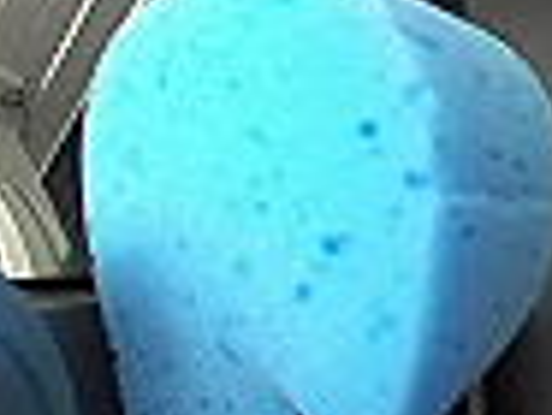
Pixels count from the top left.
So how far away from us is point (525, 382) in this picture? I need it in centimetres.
40.3 centimetres.
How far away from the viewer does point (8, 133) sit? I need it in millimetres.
1045 millimetres.
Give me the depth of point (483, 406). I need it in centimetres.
40.0 centimetres.
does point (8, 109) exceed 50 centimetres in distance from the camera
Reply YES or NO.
YES.
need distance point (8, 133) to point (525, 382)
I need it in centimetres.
102.3 centimetres.
